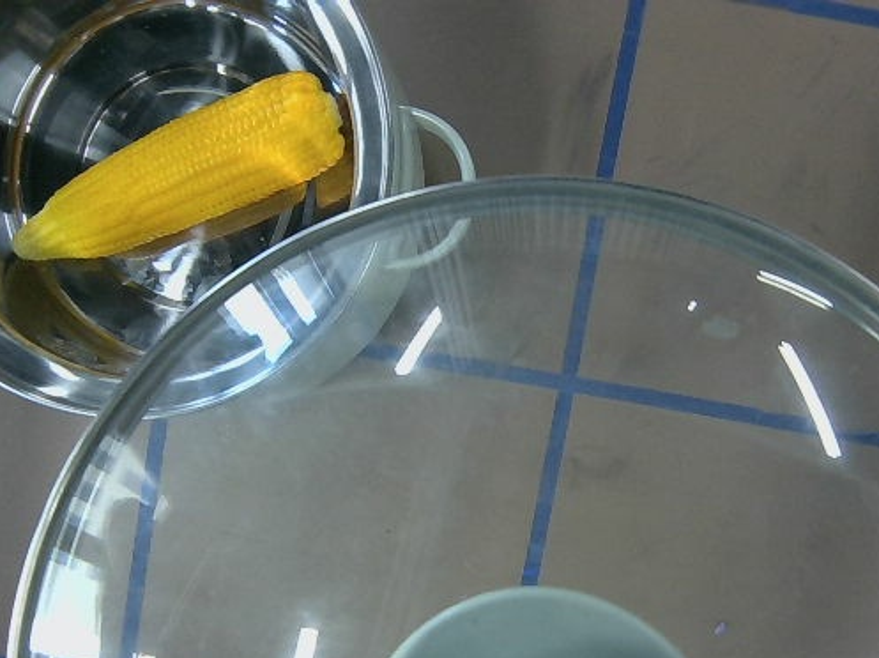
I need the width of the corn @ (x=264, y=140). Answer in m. 0.047
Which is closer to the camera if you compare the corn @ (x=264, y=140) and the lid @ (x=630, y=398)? corn
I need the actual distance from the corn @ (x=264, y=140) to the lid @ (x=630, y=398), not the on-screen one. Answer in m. 0.244
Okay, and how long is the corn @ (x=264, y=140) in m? 0.177
